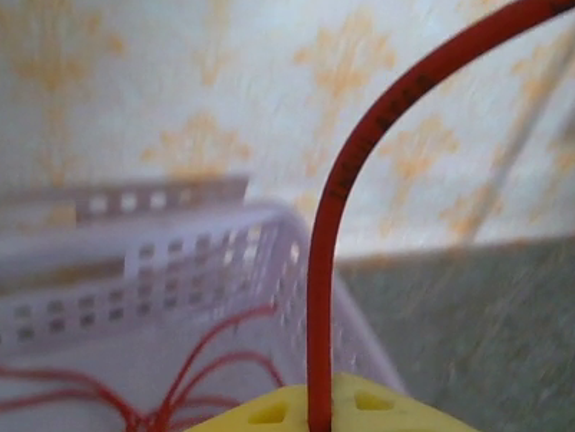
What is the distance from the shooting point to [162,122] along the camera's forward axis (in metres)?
0.289

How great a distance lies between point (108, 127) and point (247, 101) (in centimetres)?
7.0

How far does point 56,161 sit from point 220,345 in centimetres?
13.2

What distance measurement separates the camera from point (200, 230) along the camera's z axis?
297mm

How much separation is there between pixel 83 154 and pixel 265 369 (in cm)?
15.3

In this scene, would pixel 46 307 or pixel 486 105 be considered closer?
pixel 46 307

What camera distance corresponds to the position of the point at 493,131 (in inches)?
14.53

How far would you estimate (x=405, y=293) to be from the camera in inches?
15.71

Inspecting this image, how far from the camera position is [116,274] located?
0.972ft

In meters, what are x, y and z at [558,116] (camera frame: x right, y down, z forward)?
(0.188, -0.069, 0.378)

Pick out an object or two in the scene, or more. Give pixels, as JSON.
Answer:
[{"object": "red cable", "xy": [350, 164]}]

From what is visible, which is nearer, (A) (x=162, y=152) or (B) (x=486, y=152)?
(A) (x=162, y=152)

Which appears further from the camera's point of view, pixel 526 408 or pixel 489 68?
pixel 526 408

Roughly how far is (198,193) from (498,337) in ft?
0.753

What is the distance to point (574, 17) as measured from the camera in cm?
31.9

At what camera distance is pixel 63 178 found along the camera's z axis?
295 millimetres

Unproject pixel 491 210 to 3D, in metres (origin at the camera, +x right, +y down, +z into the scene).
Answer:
(0.160, -0.005, 0.433)

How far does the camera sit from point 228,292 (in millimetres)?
338
